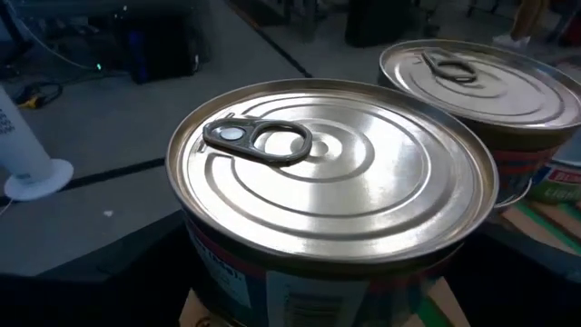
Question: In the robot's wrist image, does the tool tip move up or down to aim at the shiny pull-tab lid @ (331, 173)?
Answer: up

